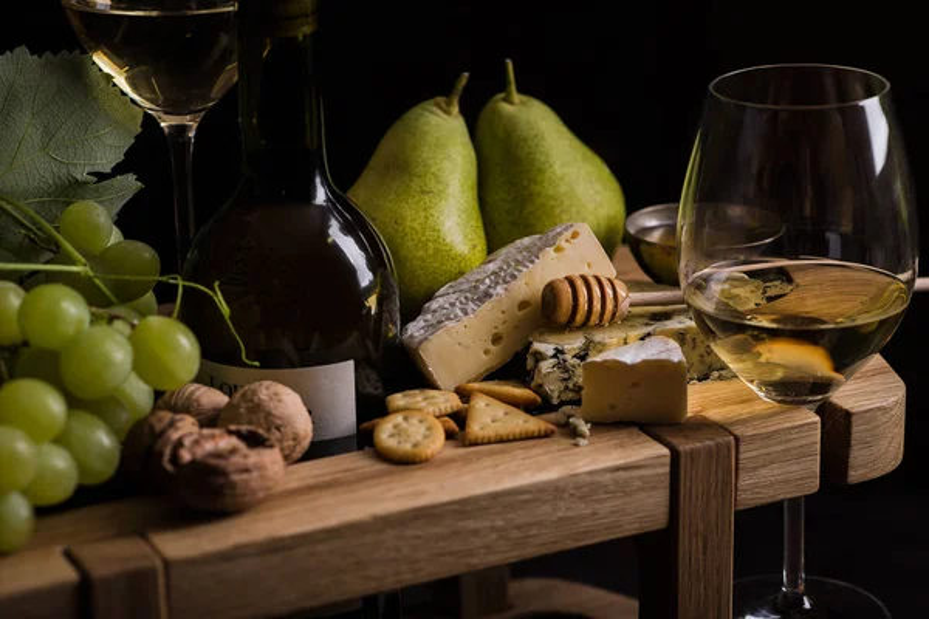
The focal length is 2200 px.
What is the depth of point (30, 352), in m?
0.825
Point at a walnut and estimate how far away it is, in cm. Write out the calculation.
Pixel: (225, 468)
Edges: (166, 468), (284, 463)
Span in the image = sqrt((284 - 166)**2 + (468 - 463)**2) = 118 px
Real span ~ 4.3 cm
Distance = focal length * real span / span in the image = 2200 * 4.3 / 118 = 80.2 cm
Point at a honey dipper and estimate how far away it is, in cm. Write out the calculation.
Pixel: (595, 300)
Edges: (542, 302), (683, 297)
Span in the image = sqrt((683 - 542)**2 + (302 - 297)**2) = 141 px
Real span ~ 5.9 cm
Distance = focal length * real span / span in the image = 2200 * 5.9 / 141 = 92.1 cm
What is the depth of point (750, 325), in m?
0.857
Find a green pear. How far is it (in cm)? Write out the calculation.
Pixel: (426, 197)
Edges: (414, 314), (426, 101)
Span in the image = sqrt((426 - 414)**2 + (314 - 101)**2) = 213 px
Real span ~ 9.9 cm
Distance = focal length * real span / span in the image = 2200 * 9.9 / 213 = 102.3 cm
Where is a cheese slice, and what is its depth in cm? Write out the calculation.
Pixel: (497, 305)
Edges: (418, 365), (590, 231)
Span in the image = sqrt((590 - 418)**2 + (365 - 231)**2) = 218 px
Real span ~ 9.2 cm
Distance = focal length * real span / span in the image = 2200 * 9.2 / 218 = 92.8 cm
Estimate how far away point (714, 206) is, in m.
0.869
